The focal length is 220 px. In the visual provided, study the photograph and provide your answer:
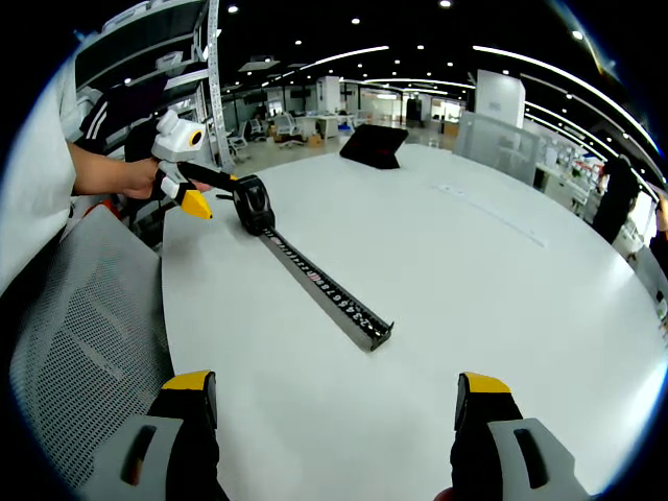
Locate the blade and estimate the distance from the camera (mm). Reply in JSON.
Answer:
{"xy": [323, 288], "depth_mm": 226}

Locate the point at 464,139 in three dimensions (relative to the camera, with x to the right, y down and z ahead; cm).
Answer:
(68.8, -67.6, 90.6)

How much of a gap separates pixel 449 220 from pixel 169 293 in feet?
1.50

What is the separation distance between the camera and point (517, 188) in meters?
0.55

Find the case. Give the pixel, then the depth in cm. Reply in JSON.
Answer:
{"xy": [254, 204], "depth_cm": 30.2}

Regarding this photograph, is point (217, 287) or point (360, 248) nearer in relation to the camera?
point (217, 287)

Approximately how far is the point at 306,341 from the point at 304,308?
0.129ft

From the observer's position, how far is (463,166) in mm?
658

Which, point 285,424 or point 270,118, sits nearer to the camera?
point 285,424

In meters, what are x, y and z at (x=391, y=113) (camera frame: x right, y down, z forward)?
(1.435, -3.990, 4.708)

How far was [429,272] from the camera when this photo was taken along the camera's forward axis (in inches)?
10.01

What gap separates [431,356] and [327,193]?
0.36 metres

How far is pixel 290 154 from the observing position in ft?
11.43

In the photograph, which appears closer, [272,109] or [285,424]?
[285,424]

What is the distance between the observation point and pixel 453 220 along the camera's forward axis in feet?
1.15

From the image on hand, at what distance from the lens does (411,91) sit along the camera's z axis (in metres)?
4.42

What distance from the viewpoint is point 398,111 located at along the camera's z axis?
4692 millimetres

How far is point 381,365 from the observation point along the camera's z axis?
0.17m

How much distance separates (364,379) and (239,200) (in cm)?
30.2
